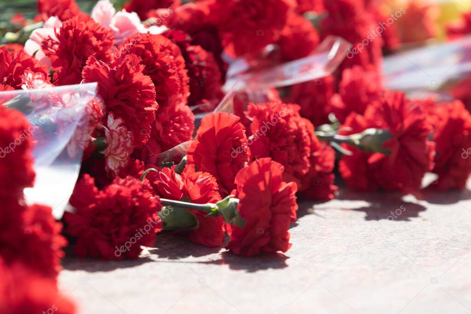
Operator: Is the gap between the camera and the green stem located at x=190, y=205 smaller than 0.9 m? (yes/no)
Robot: yes
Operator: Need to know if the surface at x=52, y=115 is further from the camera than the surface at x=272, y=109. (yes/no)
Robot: no
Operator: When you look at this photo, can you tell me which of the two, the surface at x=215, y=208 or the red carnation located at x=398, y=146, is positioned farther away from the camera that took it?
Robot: the red carnation located at x=398, y=146
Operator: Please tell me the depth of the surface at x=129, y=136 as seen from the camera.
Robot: roughly 0.509 m
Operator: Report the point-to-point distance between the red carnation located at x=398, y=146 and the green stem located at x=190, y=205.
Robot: roughly 0.208 m
